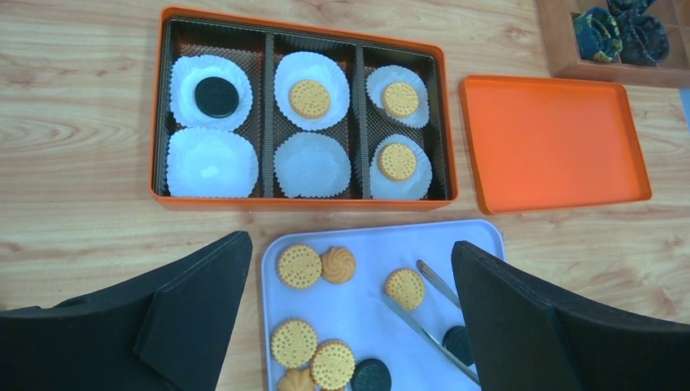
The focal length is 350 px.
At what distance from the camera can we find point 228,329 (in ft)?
0.41

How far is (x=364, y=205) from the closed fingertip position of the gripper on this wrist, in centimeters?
23.4

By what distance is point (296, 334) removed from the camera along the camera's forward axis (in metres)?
0.36

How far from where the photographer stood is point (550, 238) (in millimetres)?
499

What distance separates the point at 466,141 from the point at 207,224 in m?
0.35

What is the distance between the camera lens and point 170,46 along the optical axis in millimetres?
353

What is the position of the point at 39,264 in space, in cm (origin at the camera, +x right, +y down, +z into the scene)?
(-29.1, 6.1, 32.4)

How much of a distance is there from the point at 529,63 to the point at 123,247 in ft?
1.99

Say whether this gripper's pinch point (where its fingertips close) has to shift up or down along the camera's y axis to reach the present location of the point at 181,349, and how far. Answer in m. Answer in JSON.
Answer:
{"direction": "down", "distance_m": 0.021}

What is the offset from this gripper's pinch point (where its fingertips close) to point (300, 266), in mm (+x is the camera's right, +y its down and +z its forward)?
(-54, 54, 230)

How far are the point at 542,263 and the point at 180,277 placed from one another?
0.51 meters

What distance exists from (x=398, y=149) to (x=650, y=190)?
443mm

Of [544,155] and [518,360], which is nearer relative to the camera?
[518,360]

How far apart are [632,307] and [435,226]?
34.8cm

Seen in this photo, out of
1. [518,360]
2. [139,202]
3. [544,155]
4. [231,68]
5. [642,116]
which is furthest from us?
[642,116]

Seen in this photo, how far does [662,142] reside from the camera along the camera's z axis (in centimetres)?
60.8

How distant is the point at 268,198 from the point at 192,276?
0.801 feet

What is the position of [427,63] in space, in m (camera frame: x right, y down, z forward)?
(0.098, -0.172, 0.448)

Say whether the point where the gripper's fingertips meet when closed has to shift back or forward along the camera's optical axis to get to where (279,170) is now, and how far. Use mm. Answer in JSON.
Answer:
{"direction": "forward", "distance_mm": 228}

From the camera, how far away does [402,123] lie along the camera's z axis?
44.8 centimetres

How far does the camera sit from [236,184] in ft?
1.23

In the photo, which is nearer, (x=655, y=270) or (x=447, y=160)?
(x=447, y=160)

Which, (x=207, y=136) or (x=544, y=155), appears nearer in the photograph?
(x=207, y=136)

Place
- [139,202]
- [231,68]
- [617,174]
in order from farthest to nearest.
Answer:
[617,174]
[231,68]
[139,202]

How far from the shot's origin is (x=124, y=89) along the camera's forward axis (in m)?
0.37

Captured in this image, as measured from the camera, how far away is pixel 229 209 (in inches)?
14.63

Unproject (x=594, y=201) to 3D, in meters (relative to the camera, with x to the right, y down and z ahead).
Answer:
(0.374, 0.004, 0.535)
